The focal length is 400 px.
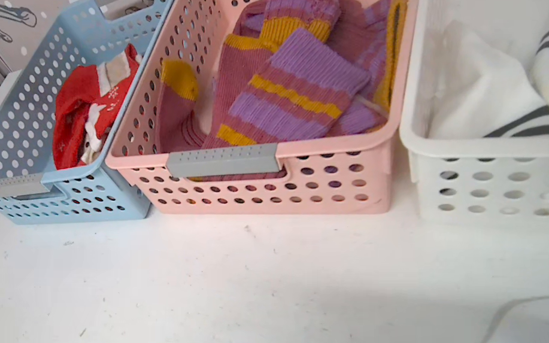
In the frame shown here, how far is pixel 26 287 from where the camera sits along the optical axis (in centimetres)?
35.4

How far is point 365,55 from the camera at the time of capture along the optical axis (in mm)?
387

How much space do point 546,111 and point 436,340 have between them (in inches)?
6.05

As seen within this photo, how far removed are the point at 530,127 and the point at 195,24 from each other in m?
0.31

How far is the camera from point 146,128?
1.175ft

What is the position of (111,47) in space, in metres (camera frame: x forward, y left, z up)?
(0.561, 0.230, 0.163)

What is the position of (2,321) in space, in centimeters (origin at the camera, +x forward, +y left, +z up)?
(33.4, 26.6, -13.6)

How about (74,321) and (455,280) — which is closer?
(455,280)

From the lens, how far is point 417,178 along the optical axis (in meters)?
0.26

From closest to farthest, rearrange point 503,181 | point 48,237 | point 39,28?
1. point 503,181
2. point 48,237
3. point 39,28

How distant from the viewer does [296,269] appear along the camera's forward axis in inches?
11.83

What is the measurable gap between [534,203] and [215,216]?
0.21 metres

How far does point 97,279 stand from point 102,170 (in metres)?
0.10

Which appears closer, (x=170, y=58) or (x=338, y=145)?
(x=338, y=145)

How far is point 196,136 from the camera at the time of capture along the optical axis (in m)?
0.40

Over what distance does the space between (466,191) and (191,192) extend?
0.18 m

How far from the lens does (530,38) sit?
0.37 meters

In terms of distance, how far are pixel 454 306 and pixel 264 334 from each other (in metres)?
0.11

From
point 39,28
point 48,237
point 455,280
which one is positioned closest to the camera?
point 455,280

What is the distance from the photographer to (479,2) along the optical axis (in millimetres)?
409

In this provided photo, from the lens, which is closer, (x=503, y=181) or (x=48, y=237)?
(x=503, y=181)

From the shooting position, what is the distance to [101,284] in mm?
334

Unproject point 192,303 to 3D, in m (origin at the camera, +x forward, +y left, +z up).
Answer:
(0.301, 0.063, -0.096)
